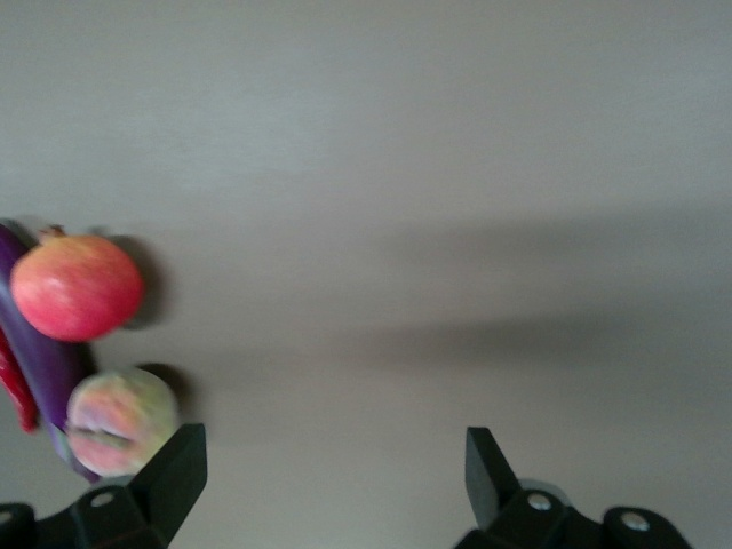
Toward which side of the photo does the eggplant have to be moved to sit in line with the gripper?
right

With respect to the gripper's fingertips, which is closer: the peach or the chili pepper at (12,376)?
the peach

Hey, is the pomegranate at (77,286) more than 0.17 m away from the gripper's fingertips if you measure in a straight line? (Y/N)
Y

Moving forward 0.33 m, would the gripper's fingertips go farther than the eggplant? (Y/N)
Y

